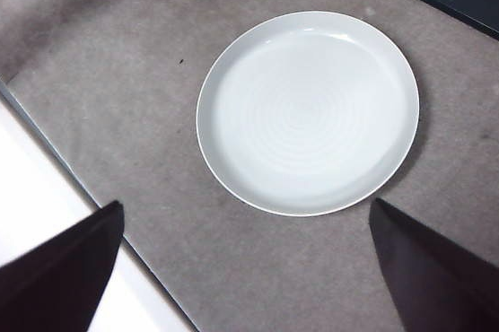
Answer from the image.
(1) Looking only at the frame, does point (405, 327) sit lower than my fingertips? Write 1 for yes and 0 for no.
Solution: 1
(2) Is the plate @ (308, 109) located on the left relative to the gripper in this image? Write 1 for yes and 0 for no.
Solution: 0
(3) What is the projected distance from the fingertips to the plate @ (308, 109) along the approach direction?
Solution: Roughly 0.225 m
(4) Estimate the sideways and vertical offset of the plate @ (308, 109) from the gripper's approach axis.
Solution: Right 0.053 m, down 0.051 m
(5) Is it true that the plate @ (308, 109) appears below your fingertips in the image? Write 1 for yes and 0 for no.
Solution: 0
